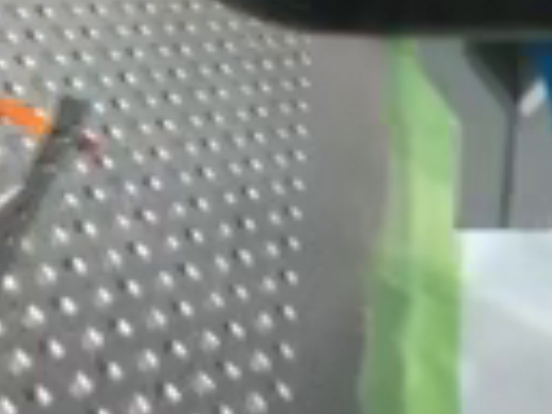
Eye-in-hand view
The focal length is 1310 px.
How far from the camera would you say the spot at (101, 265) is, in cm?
46.9 cm.
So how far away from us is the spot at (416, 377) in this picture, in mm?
505 mm.
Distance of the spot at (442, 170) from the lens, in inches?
24.7 in.
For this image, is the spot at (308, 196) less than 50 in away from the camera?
Yes.
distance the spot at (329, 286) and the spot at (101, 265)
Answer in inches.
3.9 in.
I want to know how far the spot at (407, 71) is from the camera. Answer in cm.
68.5 cm.
